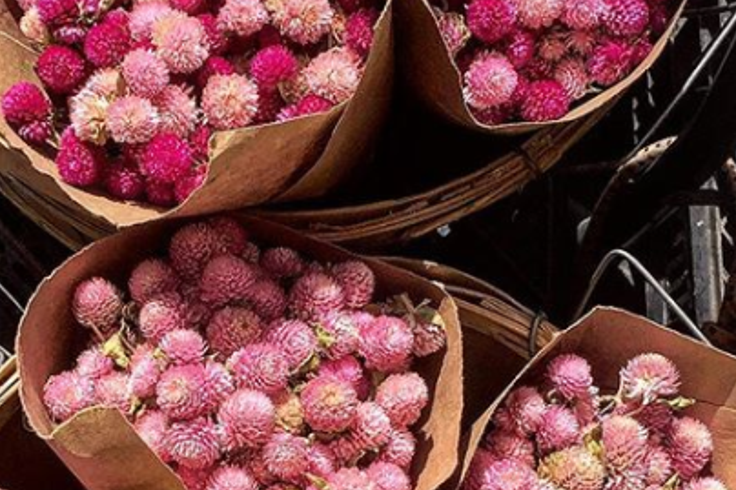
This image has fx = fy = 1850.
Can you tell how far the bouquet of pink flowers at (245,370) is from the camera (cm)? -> 68.2 cm
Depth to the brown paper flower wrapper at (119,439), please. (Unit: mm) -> 641 mm
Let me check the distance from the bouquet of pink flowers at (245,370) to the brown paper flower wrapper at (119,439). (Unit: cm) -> 6.3 cm
